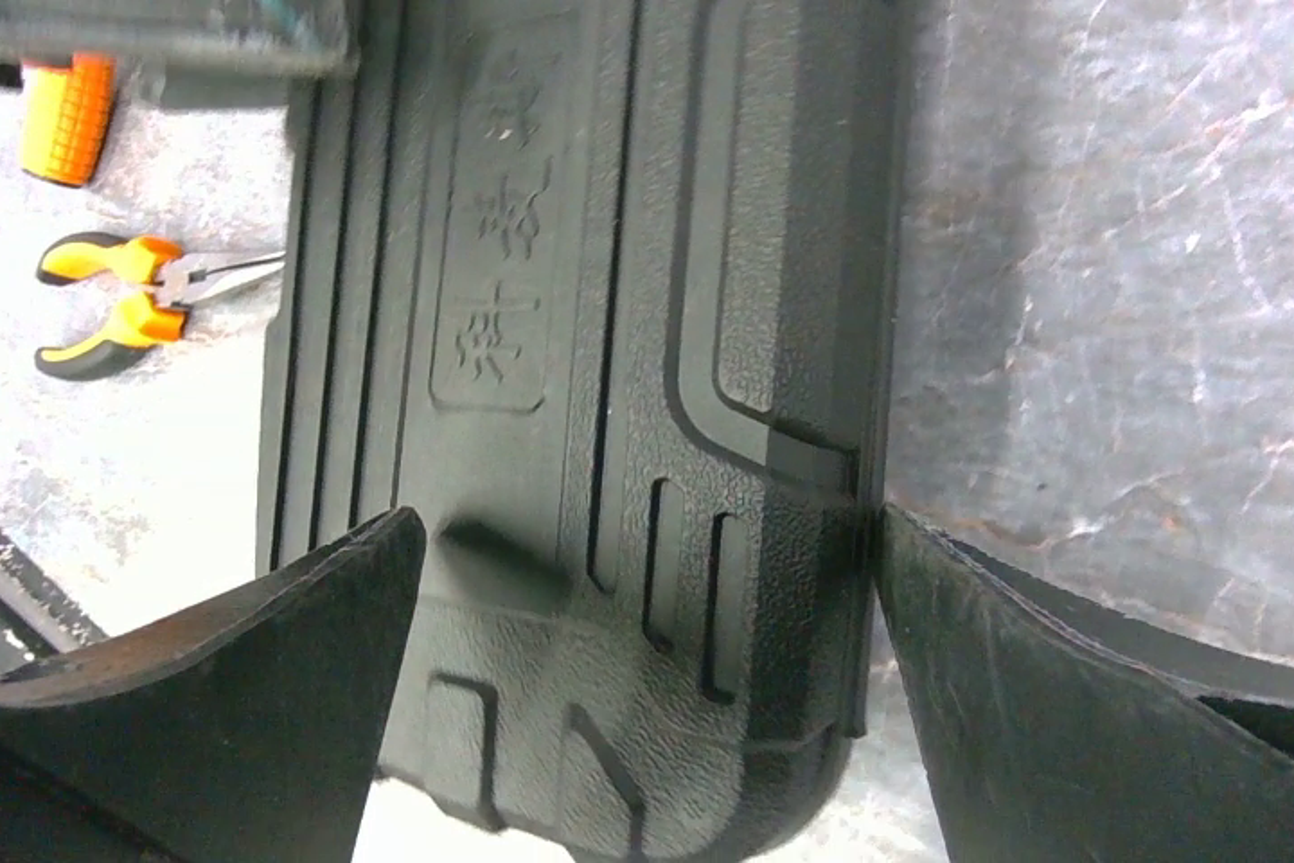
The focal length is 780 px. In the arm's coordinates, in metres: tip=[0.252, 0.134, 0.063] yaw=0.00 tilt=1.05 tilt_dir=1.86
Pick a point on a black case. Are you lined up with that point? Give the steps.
Black case: at (579, 369)
Going straight down, the gripper lands at: (646, 523)
Error right in the image ≈ -0.008 m
Error up in the image ≈ 0.029 m
Image right, in the arm's axes = (cos(yaw), sin(yaw)) = (cos(0.00), sin(0.00)) = (1.000, 0.000)
Image up, in the arm's axes = (-sin(yaw), cos(yaw)) = (0.000, 1.000)
Move = error right × image right + error up × image up = -0.008 × (1.000, 0.000) + 0.029 × (0.000, 1.000) = (-0.008, 0.029) m
New position = tip + move = (0.252, 0.134) + (-0.008, 0.029) = (0.244, 0.163) m
Length of the move = √((-0.008)² + 0.029²) = 0.030 m
Lined up (within 0.02 m)? 0.030 ≥ 0.02, so no
